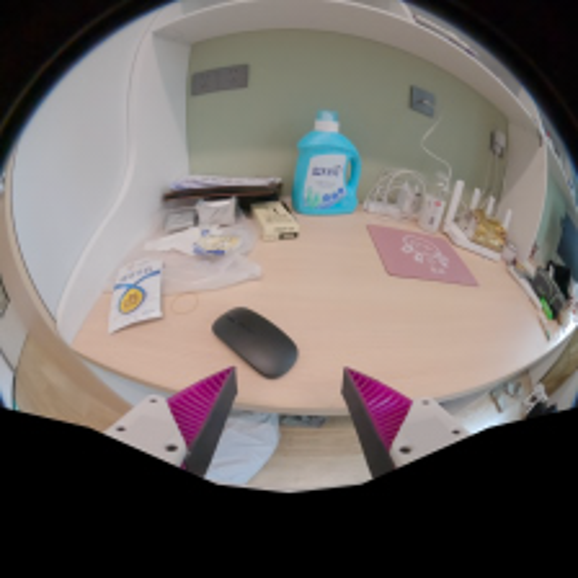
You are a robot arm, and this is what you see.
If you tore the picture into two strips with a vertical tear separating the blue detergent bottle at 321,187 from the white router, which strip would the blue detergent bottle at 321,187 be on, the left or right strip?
left

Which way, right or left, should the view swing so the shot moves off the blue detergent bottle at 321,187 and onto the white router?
right

